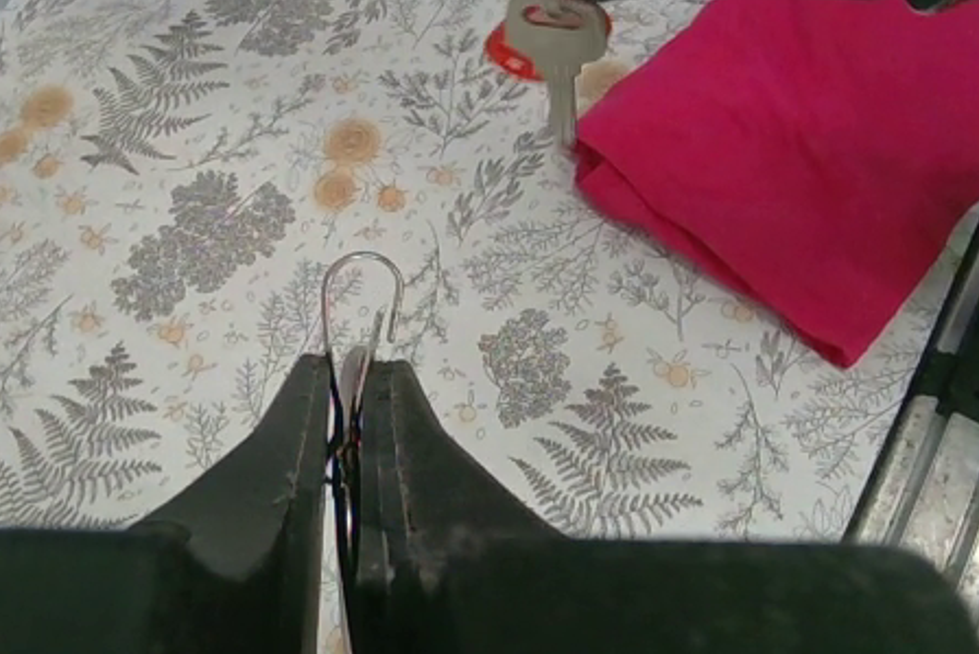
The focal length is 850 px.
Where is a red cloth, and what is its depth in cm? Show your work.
Pixel: (805, 143)
Edge pixels: (700, 13), (949, 228)
Apparent size = √((949 - 700)² + (228 - 13)²) = 329 px
Physical size ≈ 21.3 cm
Distance from the camera = focal length × physical size / apparent size = 850 × 21.3 / 329 = 55.0 cm
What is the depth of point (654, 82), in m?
0.561
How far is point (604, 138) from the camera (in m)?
0.538
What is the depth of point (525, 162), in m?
0.567
